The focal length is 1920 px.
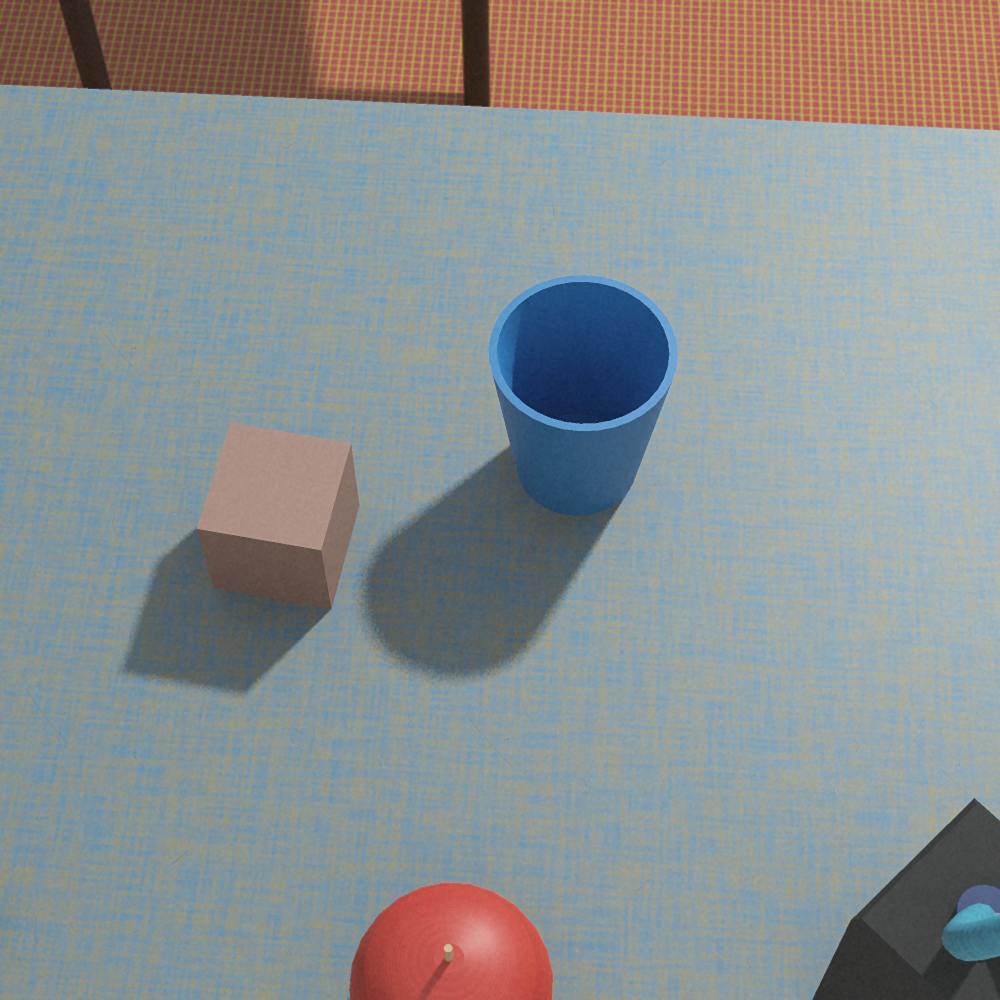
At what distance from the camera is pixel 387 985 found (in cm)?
59.1

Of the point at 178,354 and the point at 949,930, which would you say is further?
the point at 178,354

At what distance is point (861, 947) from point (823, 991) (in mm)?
56

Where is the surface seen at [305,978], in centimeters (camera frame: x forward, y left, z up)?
(64.8, 6.5, -16.1)

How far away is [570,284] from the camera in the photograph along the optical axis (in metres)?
0.700

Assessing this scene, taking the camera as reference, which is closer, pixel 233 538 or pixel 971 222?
pixel 233 538

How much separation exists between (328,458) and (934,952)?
27.9cm

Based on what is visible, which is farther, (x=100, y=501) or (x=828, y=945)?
(x=100, y=501)

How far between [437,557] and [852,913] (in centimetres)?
20.0

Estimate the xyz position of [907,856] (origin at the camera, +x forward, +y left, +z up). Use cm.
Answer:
(66.9, -14.2, -12.4)

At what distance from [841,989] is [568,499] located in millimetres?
213

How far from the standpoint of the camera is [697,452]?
2.469ft

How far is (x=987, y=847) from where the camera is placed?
1.854 ft

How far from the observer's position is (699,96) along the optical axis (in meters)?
2.017

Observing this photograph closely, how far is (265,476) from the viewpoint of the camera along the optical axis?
69.5cm

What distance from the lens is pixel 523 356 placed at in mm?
716

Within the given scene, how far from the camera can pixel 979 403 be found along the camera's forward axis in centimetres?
76.3
